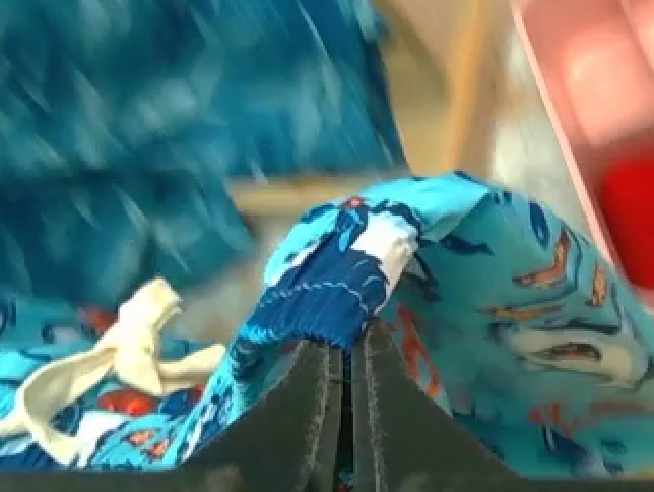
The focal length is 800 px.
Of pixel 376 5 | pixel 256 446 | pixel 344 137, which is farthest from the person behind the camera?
pixel 344 137

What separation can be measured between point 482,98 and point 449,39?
0.047 m

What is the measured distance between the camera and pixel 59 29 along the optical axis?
20.07 inches

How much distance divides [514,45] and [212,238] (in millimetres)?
271

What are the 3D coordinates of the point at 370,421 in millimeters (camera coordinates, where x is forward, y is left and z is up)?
(95, -5, -21)

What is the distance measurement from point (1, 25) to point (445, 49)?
278 mm

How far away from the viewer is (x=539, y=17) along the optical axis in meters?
0.509

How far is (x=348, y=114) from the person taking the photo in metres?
0.589

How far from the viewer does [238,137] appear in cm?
61.7

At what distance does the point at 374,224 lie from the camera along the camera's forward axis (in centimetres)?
14.6

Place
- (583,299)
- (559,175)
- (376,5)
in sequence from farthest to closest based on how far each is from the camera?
(559,175)
(376,5)
(583,299)

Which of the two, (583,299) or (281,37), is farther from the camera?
(281,37)

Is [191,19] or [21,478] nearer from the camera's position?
[21,478]

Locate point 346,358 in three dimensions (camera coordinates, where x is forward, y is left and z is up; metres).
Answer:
(0.123, -0.003, -0.017)

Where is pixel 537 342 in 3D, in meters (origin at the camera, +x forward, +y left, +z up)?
(0.177, -0.047, -0.022)

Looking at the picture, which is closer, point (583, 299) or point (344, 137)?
point (583, 299)

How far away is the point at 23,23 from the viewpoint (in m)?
0.488

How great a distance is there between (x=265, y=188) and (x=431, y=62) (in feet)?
0.513

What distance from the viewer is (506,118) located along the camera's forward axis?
1.871 feet

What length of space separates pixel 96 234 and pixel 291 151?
165mm

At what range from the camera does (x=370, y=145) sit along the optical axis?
1.880 ft

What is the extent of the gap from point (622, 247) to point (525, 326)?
0.937ft

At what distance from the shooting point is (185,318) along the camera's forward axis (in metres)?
0.658
